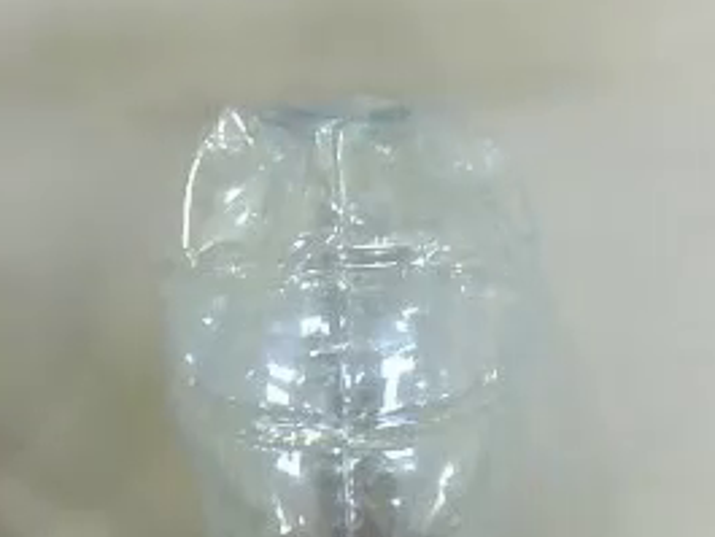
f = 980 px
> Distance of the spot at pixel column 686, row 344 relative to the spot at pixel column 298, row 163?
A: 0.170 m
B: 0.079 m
B
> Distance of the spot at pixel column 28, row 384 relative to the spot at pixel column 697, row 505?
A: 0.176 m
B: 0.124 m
B
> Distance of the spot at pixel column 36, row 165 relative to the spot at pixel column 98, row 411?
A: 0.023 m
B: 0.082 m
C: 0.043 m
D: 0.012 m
C
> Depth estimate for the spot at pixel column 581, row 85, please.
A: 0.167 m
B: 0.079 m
A
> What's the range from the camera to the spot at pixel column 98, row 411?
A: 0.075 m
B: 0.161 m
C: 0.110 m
B
